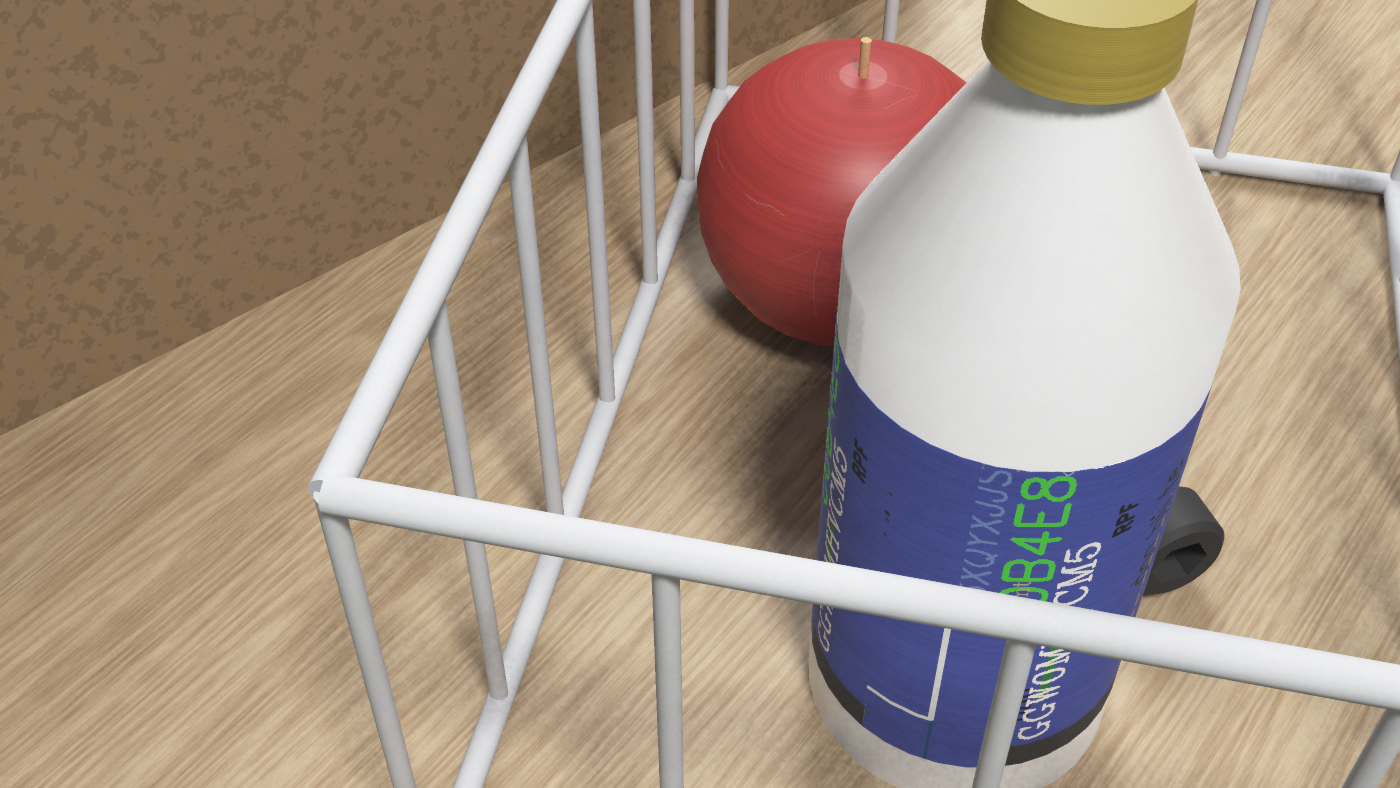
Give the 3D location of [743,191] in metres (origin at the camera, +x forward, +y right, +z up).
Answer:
(0.395, 0.011, 0.049)

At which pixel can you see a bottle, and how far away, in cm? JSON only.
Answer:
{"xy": [1017, 380], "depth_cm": 25.2}

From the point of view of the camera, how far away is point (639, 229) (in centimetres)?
47.1

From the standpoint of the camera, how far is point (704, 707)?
1.181 feet

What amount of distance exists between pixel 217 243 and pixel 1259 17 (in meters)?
0.289

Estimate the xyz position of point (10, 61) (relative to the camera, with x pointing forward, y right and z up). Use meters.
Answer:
(0.359, -0.153, 0.074)

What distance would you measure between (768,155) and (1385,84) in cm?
24.3

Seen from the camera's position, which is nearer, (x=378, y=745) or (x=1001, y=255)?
(x=1001, y=255)

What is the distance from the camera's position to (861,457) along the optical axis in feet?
0.945

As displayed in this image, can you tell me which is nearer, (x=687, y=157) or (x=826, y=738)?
(x=826, y=738)

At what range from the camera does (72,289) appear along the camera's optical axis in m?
0.405

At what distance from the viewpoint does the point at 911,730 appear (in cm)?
32.9

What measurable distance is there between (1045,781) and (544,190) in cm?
23.2

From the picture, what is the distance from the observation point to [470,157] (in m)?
0.470

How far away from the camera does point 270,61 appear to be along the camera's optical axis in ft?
1.328

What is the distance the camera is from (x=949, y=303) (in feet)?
0.832

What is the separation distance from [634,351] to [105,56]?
0.147 metres
